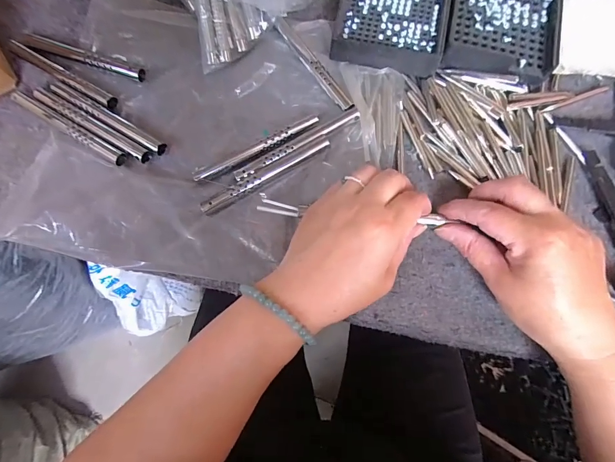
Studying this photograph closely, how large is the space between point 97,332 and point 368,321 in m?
0.755

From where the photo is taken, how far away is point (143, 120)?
295 millimetres

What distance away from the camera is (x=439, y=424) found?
1.501 feet

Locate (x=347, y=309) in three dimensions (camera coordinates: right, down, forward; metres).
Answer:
(0.025, 0.049, 0.219)

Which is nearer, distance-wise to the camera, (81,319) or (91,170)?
(91,170)

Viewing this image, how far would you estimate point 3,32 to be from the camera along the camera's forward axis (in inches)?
12.14

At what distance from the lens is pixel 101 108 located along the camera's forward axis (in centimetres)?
28.8

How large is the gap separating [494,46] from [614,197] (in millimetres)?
151

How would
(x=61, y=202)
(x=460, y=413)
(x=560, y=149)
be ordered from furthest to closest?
(x=460, y=413)
(x=560, y=149)
(x=61, y=202)

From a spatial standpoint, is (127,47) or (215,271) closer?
(215,271)

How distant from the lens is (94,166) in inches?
10.75

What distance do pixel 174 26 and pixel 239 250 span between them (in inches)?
8.19

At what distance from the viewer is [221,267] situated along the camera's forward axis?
26.7 centimetres

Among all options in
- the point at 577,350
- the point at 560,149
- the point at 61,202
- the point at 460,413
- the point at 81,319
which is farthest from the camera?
the point at 81,319

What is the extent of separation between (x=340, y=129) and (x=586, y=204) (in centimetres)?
20.3

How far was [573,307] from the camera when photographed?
0.207 m

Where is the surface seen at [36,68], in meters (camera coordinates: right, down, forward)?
(-0.233, -0.139, 0.302)

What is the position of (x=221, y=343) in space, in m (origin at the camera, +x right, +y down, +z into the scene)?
(-0.053, 0.069, 0.214)

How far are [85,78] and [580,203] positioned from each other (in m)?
0.417

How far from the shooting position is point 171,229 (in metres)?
0.271

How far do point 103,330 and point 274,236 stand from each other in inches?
28.12

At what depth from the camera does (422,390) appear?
482mm

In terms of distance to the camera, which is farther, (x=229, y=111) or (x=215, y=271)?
(x=229, y=111)
